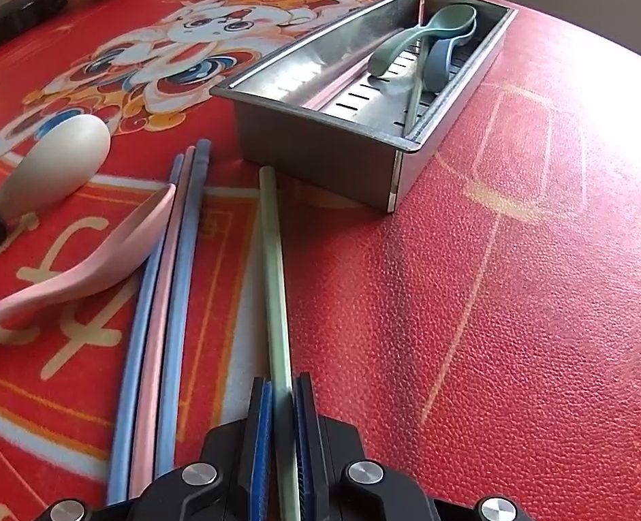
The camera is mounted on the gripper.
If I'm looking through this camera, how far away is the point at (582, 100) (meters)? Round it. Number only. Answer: 0.27
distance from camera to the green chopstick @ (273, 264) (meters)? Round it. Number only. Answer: 0.16
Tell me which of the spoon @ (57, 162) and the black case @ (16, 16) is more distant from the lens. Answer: black case
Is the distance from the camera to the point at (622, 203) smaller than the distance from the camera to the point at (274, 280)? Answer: No
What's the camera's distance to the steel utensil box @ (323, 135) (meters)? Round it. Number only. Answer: 0.17
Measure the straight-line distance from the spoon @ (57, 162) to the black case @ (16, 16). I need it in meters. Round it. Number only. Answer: 0.57
